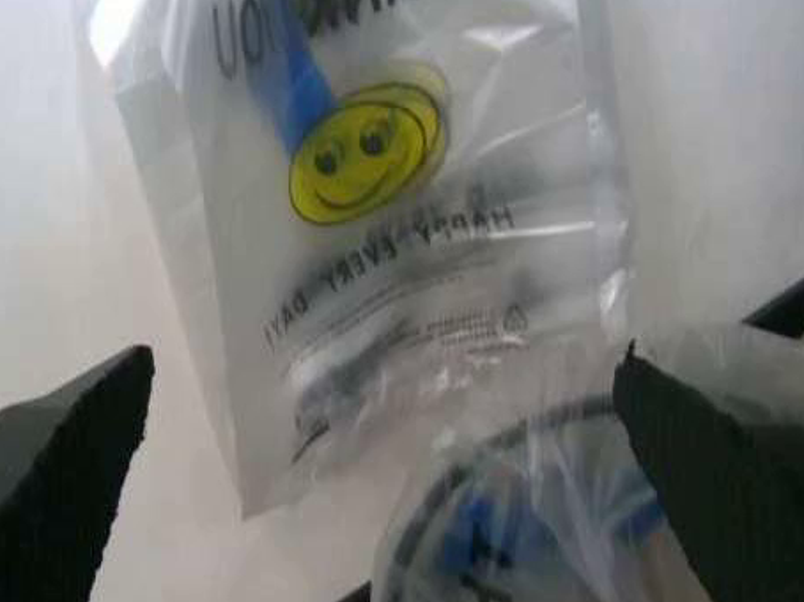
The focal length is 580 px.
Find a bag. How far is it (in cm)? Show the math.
Position in the image: (372, 131)
Endpoints: (158, 230), (610, 78)
Apparent span = sqrt((610 - 158)**2 + (230 - 78)**2) = 477 px
True span ~ 30.7 cm
Distance from the camera = focal length * true span / apparent span = 580 * 30.7 / 477 = 37.3 cm
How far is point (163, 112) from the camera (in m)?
0.34
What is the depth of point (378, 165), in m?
0.42
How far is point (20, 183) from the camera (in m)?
0.38
